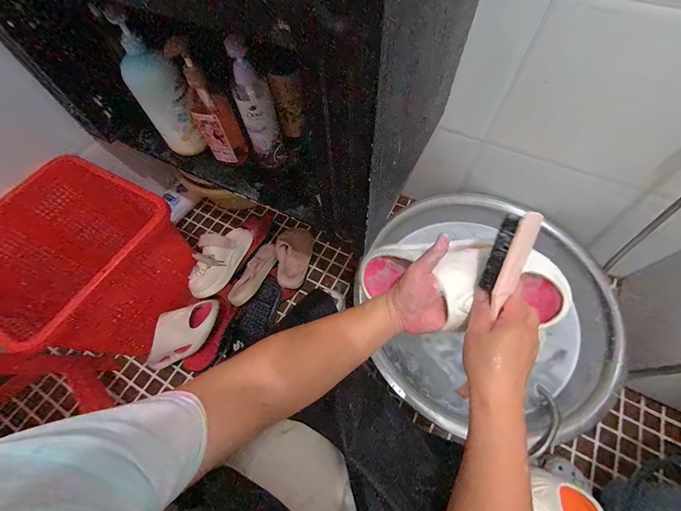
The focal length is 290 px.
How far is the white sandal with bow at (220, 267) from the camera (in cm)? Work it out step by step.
Edge pixels: (240, 227), (199, 298)
Real size ≈ 22.7 cm
Size in the image = √((240 - 199)² + (298 - 227)²) = 82 px
Depth = focal length × real size / size in the image = 290 × 22.7 / 82 = 80.3 cm
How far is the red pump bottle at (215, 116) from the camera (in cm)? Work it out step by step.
Edge pixels: (185, 55), (237, 164)
Real size ≈ 22.9 cm
Size in the image = √((237 - 185)² + (164 - 55)²) = 121 px
Depth = focal length × real size / size in the image = 290 × 22.9 / 121 = 54.9 cm
